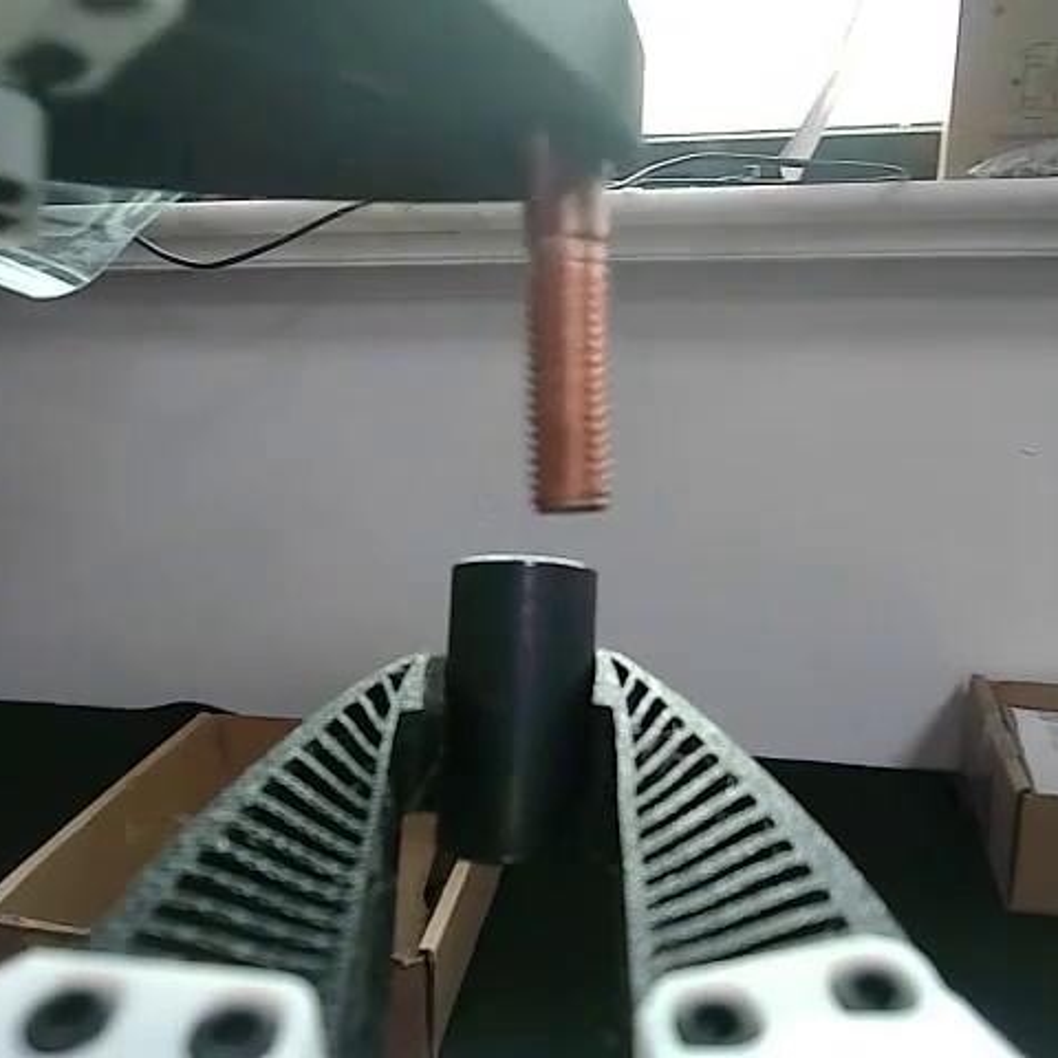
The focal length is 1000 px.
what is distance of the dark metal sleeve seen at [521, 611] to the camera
4.9 inches
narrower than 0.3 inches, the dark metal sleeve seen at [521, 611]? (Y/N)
N
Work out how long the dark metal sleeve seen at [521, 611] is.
1.5 inches
